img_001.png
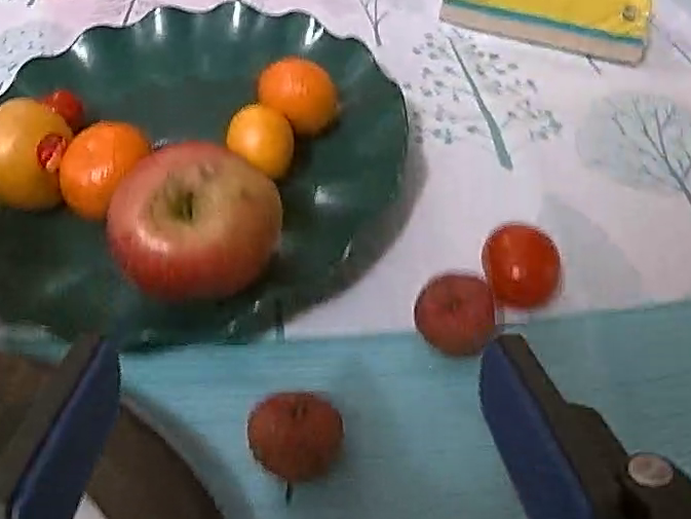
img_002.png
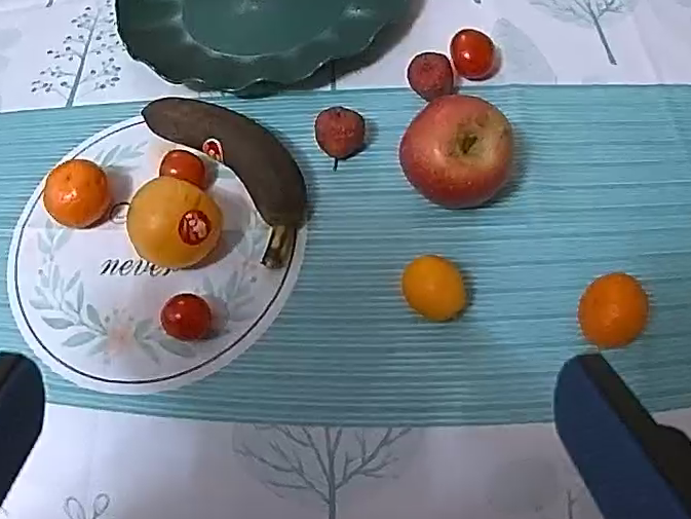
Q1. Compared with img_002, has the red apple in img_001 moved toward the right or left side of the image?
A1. left

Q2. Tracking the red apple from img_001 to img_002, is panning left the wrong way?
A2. yes

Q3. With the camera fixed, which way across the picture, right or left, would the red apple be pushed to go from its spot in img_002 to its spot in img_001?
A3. left

